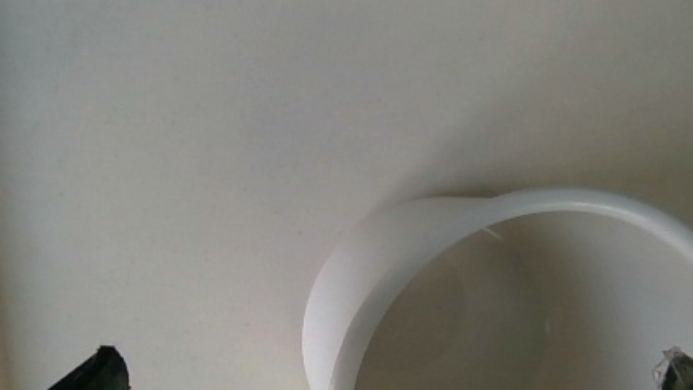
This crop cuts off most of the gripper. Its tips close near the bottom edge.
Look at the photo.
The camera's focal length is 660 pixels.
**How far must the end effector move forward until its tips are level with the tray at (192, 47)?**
around 5.0 in

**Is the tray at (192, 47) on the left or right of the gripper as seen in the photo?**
left

